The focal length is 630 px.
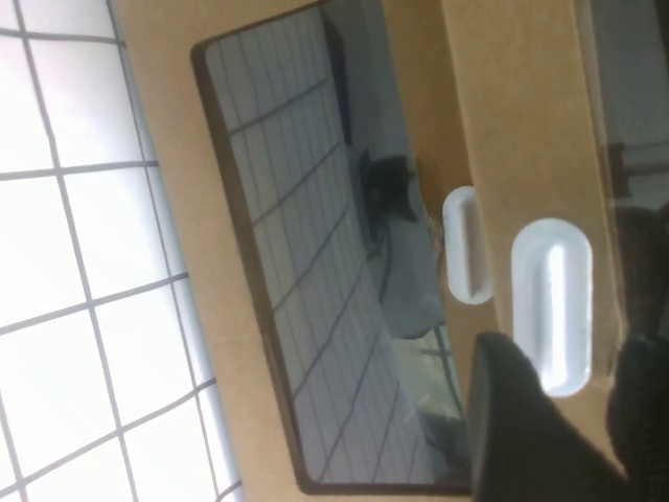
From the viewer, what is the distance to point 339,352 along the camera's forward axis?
0.816 feet

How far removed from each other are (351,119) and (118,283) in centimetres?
10.9

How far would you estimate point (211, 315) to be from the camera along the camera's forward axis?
26.8 cm

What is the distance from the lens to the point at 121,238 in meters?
0.25

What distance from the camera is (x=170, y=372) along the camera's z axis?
26.0cm

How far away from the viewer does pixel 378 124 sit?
0.733 feet

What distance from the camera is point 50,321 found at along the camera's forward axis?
218mm

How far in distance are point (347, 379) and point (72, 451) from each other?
0.334 feet

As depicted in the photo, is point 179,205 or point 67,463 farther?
point 179,205

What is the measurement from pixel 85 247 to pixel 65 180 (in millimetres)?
25

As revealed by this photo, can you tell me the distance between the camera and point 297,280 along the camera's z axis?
0.826 feet

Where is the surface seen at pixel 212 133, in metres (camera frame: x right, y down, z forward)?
(-0.045, -0.049, 0.250)

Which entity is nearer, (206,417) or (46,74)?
(46,74)

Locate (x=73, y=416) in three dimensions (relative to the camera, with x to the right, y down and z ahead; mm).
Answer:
(-87, 55, 221)

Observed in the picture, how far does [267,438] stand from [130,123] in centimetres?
14.3

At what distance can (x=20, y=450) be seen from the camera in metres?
0.20

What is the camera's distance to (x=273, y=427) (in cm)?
26.7

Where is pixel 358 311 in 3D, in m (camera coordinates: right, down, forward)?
(0.012, 0.020, 0.242)

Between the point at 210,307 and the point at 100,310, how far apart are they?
4.7 centimetres

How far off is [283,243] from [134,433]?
0.302 ft

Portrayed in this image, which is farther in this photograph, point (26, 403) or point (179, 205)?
point (179, 205)
